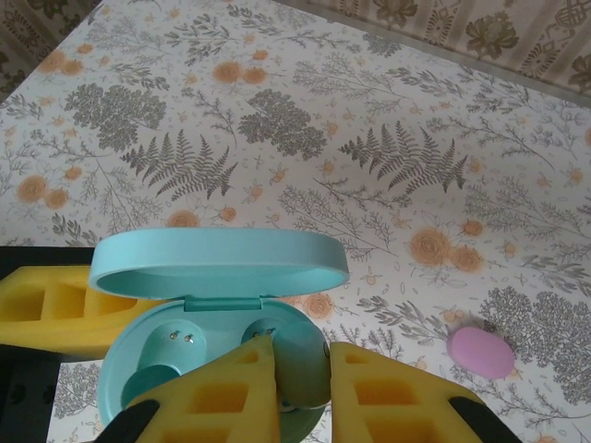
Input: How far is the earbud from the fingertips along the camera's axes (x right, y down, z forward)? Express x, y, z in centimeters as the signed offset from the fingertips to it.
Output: (-0.1, -0.6, -0.9)
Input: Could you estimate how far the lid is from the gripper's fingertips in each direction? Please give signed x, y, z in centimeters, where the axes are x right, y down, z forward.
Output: (-2.7, -2.8, -2.7)
